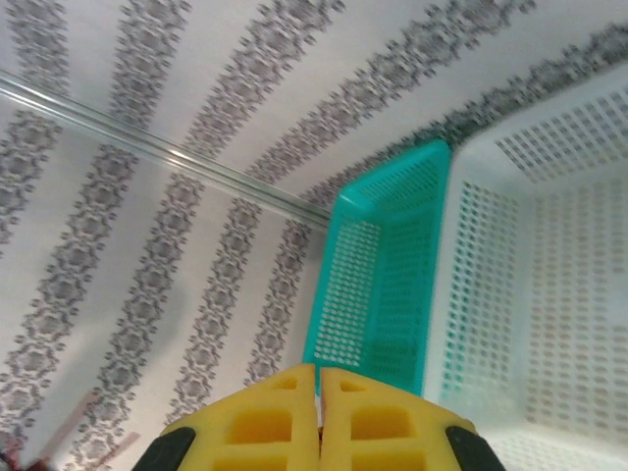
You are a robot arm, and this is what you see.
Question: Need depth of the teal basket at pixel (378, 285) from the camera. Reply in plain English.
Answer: That's 67.4 cm.

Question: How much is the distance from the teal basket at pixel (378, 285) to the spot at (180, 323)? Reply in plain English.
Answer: Around 38.9 cm.

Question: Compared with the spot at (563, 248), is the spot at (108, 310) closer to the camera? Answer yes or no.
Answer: no

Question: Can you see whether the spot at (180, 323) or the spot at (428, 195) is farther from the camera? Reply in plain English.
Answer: The spot at (180, 323), I'd say.

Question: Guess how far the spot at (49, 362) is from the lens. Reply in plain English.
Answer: Its depth is about 63.3 cm.

